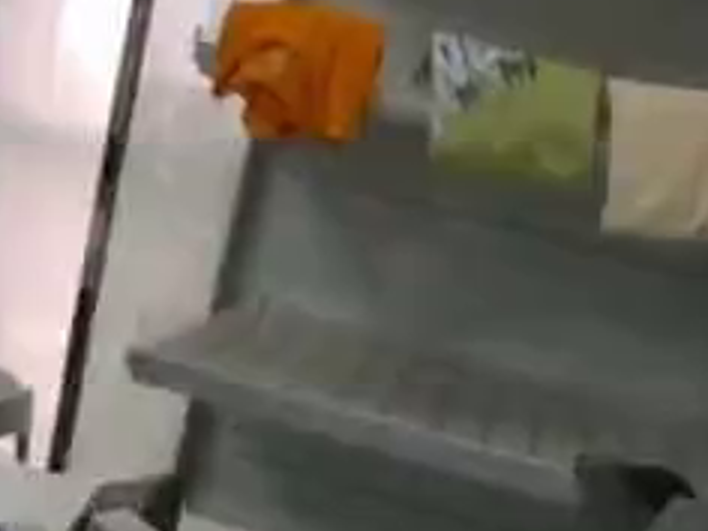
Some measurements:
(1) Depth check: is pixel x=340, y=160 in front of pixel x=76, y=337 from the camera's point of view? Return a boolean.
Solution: False
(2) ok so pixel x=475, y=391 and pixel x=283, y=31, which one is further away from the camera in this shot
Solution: Pixel x=475, y=391
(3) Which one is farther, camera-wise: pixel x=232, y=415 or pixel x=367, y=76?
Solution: Pixel x=232, y=415
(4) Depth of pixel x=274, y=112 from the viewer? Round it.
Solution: 111 centimetres
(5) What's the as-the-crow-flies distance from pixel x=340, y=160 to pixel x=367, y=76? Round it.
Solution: 39 centimetres
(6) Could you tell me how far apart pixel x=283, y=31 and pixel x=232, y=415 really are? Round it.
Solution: 65 centimetres
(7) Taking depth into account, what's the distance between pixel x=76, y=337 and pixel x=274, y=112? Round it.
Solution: 33 centimetres
